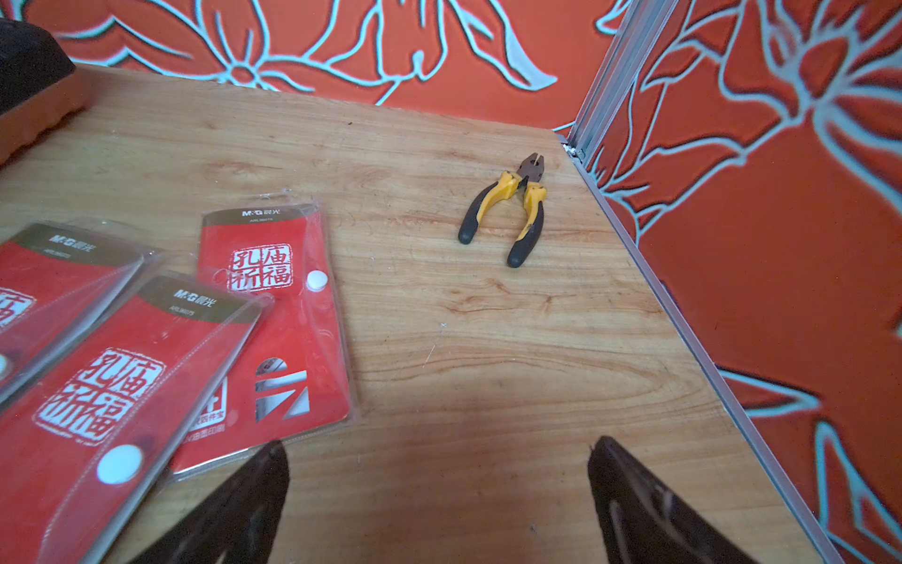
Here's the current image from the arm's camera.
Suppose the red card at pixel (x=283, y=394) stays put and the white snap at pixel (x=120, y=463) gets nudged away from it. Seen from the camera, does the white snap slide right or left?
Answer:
left
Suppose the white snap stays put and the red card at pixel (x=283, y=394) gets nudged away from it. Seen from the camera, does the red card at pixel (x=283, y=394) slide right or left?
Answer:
right
